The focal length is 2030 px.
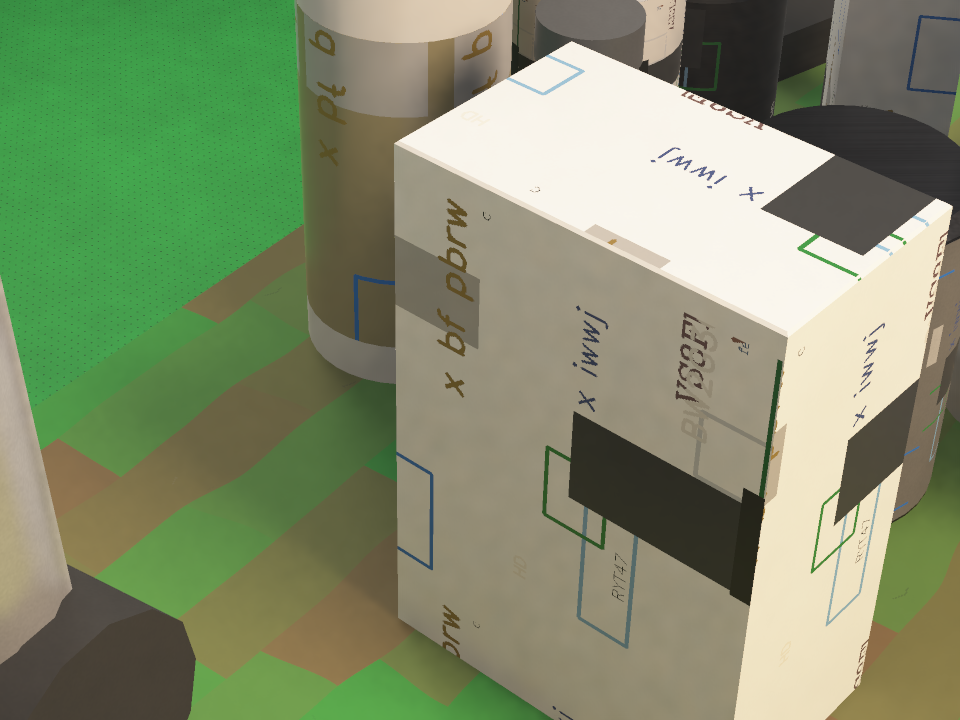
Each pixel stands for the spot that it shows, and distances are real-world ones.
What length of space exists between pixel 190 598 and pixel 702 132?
0.681 ft

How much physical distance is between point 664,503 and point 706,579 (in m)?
0.021

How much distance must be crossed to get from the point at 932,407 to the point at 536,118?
169mm

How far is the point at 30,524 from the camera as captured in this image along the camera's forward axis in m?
0.382

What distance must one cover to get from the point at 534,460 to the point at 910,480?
0.152 meters

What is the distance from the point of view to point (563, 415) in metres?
0.483

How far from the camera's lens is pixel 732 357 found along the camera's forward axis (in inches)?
17.12

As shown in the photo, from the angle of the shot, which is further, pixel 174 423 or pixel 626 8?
pixel 174 423

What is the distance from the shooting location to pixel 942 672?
563 millimetres

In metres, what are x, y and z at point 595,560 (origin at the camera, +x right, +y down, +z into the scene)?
(0.029, 0.050, 0.501)

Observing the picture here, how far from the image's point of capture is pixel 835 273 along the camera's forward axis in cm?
43.8

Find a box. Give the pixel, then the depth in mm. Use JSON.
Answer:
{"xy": [650, 395], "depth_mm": 458}

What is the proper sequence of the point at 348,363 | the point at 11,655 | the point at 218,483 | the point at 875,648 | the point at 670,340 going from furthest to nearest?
the point at 348,363, the point at 218,483, the point at 875,648, the point at 670,340, the point at 11,655

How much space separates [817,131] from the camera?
578mm

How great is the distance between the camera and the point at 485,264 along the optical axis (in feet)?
1.562

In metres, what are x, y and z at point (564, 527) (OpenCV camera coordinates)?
(0.021, 0.042, 0.503)

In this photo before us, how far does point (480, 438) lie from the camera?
0.509 meters

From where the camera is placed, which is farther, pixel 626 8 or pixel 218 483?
pixel 218 483
